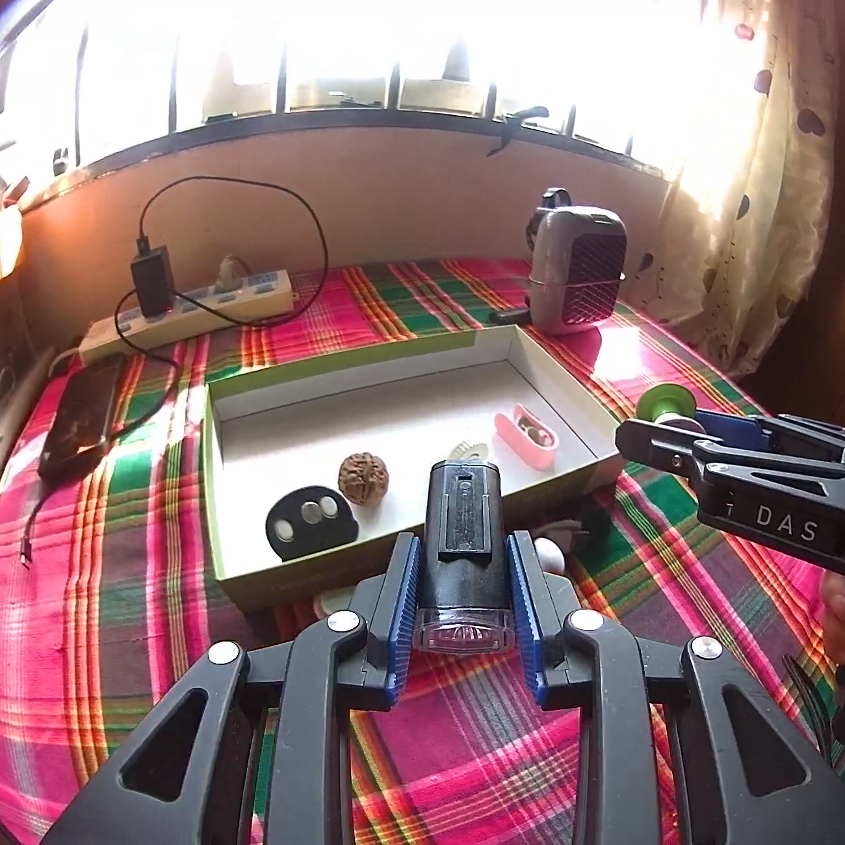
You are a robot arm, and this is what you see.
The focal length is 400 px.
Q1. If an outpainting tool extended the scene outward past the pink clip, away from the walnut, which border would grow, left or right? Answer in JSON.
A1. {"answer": "right"}

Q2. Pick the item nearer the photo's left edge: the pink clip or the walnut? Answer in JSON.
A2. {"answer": "the walnut"}

